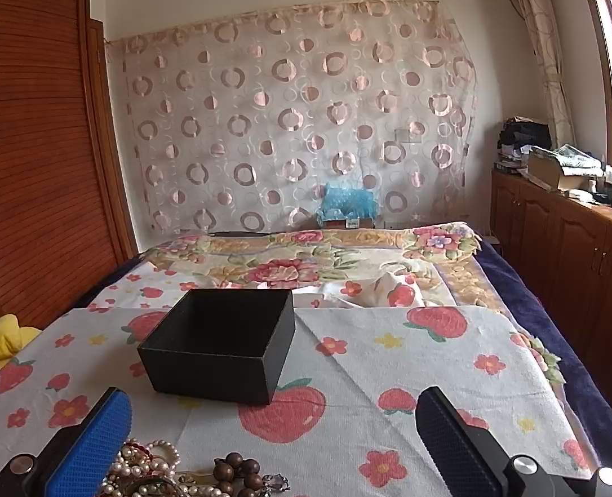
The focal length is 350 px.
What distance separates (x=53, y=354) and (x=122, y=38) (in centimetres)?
234.9

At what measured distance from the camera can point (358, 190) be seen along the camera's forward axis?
2.128 meters

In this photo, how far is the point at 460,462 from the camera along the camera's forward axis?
6.8 cm

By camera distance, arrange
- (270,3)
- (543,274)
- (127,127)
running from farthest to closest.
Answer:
(127,127) > (270,3) > (543,274)

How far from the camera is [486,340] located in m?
0.346

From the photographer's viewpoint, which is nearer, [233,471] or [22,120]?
[233,471]

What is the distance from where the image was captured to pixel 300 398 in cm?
29.3

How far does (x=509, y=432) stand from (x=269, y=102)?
6.807 ft

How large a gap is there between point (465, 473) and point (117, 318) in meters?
0.505

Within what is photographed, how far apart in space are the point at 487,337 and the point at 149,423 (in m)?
0.370

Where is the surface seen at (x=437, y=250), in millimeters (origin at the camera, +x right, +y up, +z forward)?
(513, 3, 1294)

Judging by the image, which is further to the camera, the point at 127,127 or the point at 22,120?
the point at 127,127

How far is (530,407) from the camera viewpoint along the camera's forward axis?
24.4cm

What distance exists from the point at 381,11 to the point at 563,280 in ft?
5.790

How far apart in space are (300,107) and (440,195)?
1006 millimetres

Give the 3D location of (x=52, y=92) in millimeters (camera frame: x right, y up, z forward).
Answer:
(-864, 595, 896)

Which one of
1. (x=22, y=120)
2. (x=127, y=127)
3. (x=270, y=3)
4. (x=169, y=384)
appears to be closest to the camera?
(x=169, y=384)

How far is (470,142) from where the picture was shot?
1.952 meters

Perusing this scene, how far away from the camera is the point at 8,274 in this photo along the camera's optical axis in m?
0.724

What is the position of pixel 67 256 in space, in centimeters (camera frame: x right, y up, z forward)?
(-82.9, -0.1, 100.9)

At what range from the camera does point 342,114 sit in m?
1.990

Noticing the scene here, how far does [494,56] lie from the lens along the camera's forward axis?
5.717 ft

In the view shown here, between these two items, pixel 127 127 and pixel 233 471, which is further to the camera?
pixel 127 127
